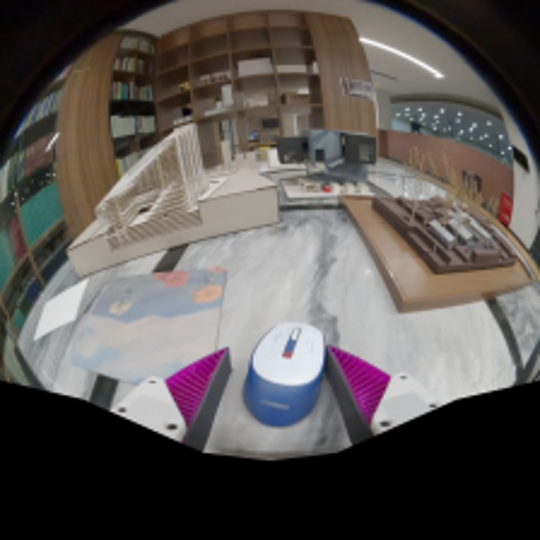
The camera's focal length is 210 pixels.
Depth-wise, the spot at [273, 321] or the spot at [341, 254]: which comes first? Reply in plain English. The spot at [273, 321] sits closer.
Depth-wise, the spot at [201, 384] or the spot at [276, 423]: which comes first? Reply in plain English. The spot at [201, 384] sits closer.
Depth-wise, the spot at [210, 124] or the spot at [319, 365]: which comes first? Reply in plain English. The spot at [319, 365] sits closer.
